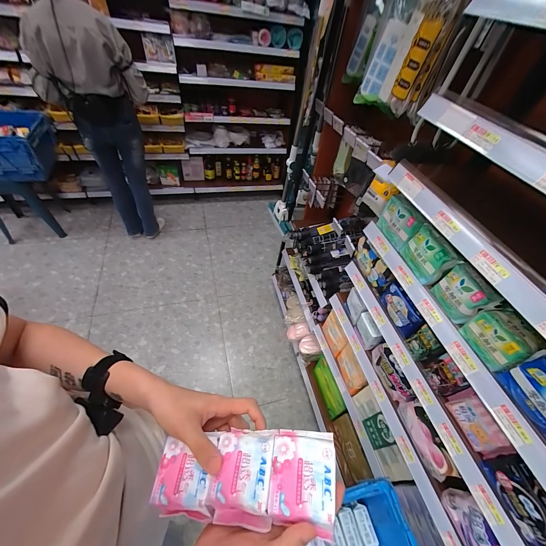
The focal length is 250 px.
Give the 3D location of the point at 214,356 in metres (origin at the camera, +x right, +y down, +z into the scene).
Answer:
(-0.377, 0.548, 1.613)

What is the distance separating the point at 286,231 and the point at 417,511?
4.317 ft

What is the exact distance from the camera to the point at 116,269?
205.7cm

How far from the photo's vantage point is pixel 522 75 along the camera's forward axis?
597mm

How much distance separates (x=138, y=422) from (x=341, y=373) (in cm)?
84.0

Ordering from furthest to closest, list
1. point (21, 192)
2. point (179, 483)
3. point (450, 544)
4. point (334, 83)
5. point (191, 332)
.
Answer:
point (21, 192) > point (191, 332) > point (334, 83) > point (450, 544) > point (179, 483)

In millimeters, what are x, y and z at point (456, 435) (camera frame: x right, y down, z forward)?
(426, 380, 556)

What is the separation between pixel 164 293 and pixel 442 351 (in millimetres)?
1808

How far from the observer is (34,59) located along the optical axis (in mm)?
1433

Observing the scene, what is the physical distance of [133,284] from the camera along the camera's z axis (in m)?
1.974

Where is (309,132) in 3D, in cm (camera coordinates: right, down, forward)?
(17.9, -67.0, 125.2)

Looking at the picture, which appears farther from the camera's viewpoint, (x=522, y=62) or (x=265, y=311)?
(x=265, y=311)

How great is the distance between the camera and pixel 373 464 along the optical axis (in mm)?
910

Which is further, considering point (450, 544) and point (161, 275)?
point (161, 275)

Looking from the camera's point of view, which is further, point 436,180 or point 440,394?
point 436,180

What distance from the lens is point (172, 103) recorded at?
2377 mm

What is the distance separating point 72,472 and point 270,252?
2128 millimetres

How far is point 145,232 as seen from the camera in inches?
94.38

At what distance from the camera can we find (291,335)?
4.904 feet

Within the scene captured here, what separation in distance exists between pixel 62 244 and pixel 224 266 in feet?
4.607

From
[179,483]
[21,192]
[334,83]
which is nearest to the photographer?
[179,483]

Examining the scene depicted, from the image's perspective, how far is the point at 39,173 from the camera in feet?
6.186

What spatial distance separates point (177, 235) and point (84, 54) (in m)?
1.289
